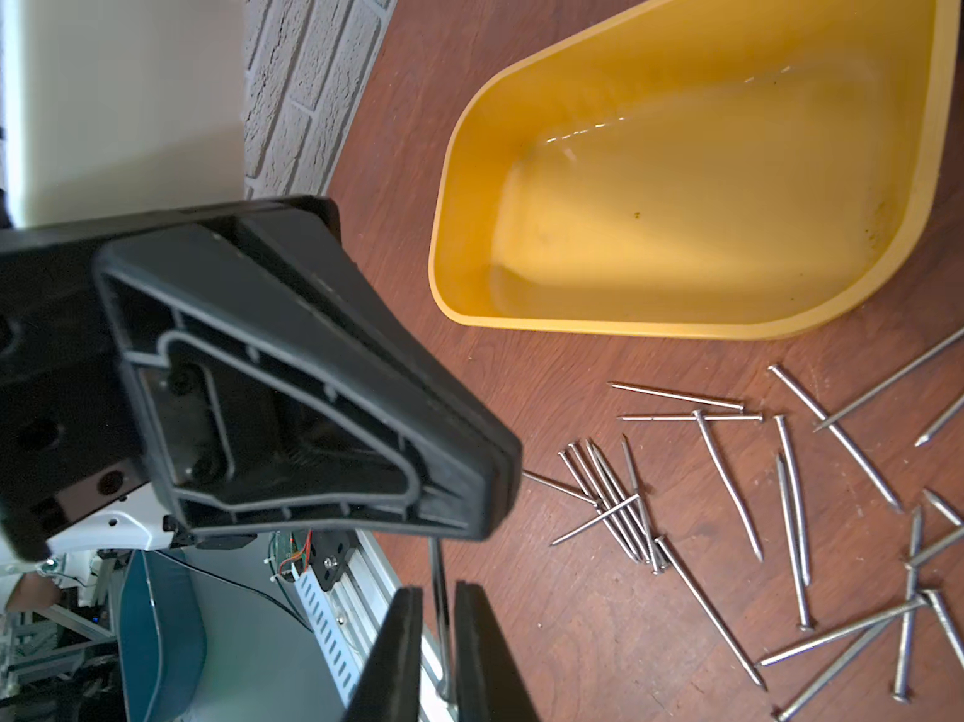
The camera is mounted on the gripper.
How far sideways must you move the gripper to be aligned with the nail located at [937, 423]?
7.9 in to the right or so.
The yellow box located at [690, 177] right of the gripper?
yes
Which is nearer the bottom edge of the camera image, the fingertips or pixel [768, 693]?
Pixel [768, 693] is closer to the bottom edge than the fingertips.
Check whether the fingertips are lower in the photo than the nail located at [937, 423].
Yes.
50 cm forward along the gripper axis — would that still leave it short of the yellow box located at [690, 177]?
no
